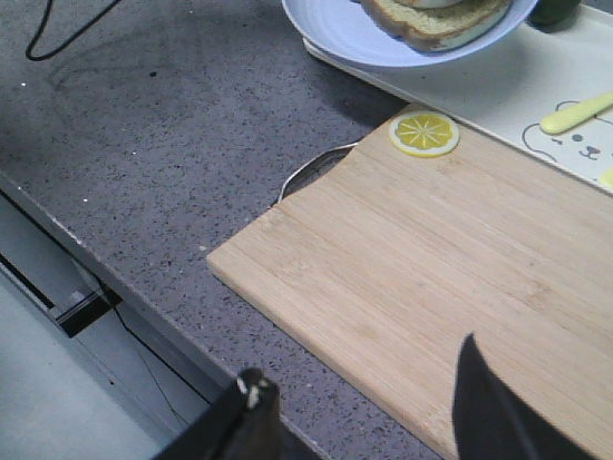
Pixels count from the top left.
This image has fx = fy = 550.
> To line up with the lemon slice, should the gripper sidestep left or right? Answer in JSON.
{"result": "right"}
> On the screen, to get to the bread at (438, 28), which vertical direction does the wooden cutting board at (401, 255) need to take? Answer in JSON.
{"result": "up"}
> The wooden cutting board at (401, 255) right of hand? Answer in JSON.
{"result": true}
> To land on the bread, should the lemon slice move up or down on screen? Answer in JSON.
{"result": "up"}
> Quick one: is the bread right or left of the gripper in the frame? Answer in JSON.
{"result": "right"}
